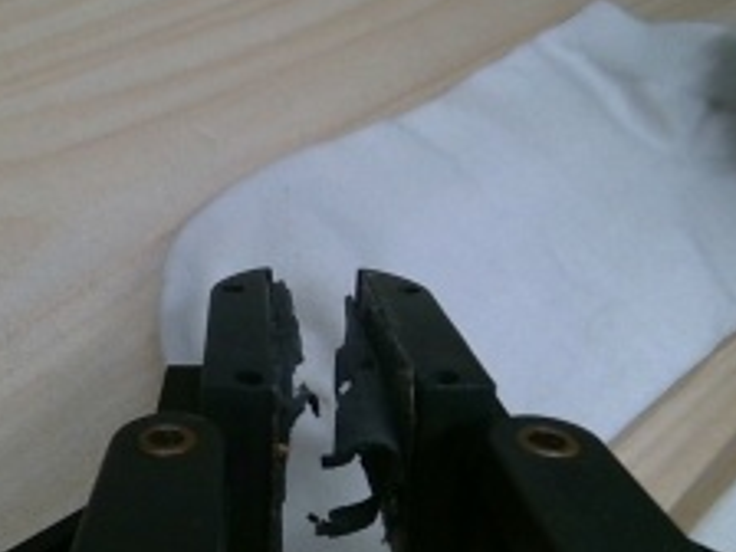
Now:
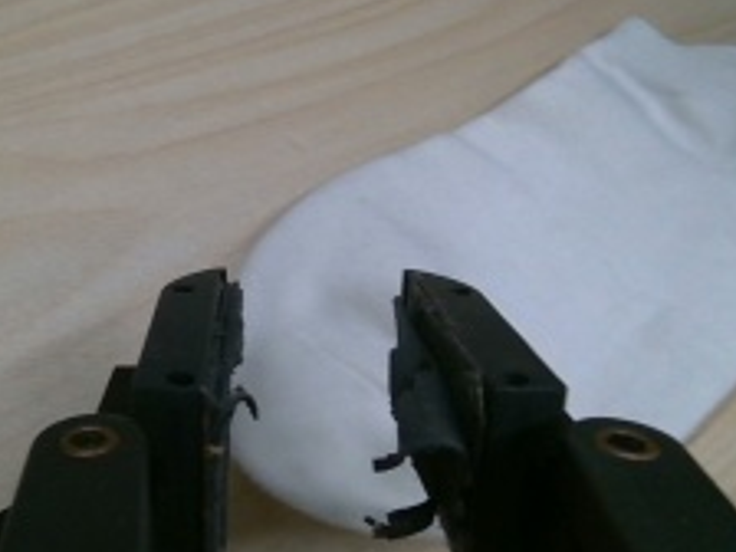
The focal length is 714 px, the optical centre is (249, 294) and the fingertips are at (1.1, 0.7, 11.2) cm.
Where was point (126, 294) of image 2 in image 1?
[29, 305]
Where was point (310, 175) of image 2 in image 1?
[223, 169]
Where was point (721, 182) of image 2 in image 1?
[677, 172]
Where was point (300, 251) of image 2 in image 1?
[221, 248]
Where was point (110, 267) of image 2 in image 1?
[9, 279]
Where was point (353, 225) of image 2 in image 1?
[277, 218]
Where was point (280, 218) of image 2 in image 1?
[196, 216]
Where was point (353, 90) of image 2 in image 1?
[269, 78]
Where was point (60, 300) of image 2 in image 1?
out of view
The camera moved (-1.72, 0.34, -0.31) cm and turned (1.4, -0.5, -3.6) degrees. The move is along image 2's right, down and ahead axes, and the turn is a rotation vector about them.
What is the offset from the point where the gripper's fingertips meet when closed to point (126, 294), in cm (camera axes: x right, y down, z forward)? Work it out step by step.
In image 1: (29, 305)
Lens distortion: small
Without the rotation = (29, 305) rotated by (-1.4, 0.5, 3.6) degrees = (35, 309)
Shift in x = 35 - 126 = -91 px
Pixels from centre = 35 - 249 = -214 px
Depth = (focal length * move right - pixels from centre * move ahead) / shift = (714 * (-1.72) - (-214) * (-0.31)) / (-91) = (-1228.08 - 66.34) / (-91) = -1294.42 / (-91) = 14.2 cm
Right of the camera = (x - centre x) * depth / focal length = (126 - 249) * 14.2 / 714 = -2.4 cm
Down from the camera = (y - centre y) * depth / focal length = (294 - 294) * 14.2 / 714 = 0.0 cm
Offset = (right, down, depth) - fingertips = (-2.4, 0.0, 14.2) - (1.1, 0.7, 11.2) = (-3.5, -0.7, 3.0) cm
Would the fingertips close on that exact spot? no
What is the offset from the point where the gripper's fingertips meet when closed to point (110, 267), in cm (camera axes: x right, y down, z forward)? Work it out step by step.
In image 1: (9, 279)
Lens distortion: small
Without the rotation = (9, 279) rotated by (-1.4, 0.5, 3.6) degrees = (17, 282)
Shift in x = 17 - 110 = -93 px
Pixels from centre = 17 - 249 = -232 px
Depth = (focal length * move right - pixels from centre * move ahead) / shift = (714 * (-1.72) - (-232) * (-0.31)) / (-93) = (-1228.08 - 71.92) / (-93) = -1300 / (-93) = 14.0 cm
Right of the camera = (x - centre x) * depth / focal length = (110 - 249) * 14.0 / 714 = -2.7 cm
Down from the camera = (y - centre y) * depth / focal length = (267 - 294) * 14.0 / 714 = -0.5 cm
Offset = (right, down, depth) - fingertips = (-2.7, -0.5, 14.0) - (1.1, 0.7, 11.2) = (-3.8, -1.2, 2.8) cm
Would the fingertips close on that exact spot? no
